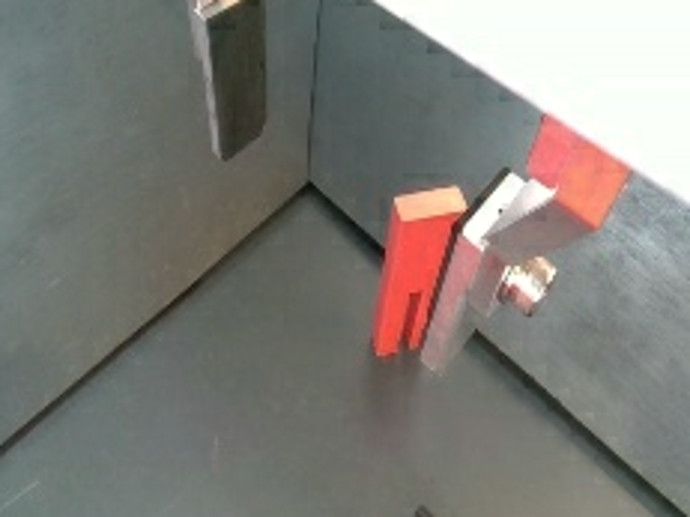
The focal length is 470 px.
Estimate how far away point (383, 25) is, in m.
0.376
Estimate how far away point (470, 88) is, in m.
0.342
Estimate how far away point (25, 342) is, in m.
0.301
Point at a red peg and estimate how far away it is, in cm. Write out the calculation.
Location: (413, 270)
Endpoints: (400, 351), (432, 190)
Apparent size = √((432 - 400)² + (351 - 190)²) = 164 px
Physical size ≈ 10.5 cm
Depth = focal length × physical size / apparent size = 470 × 10.5 / 164 = 30.1 cm
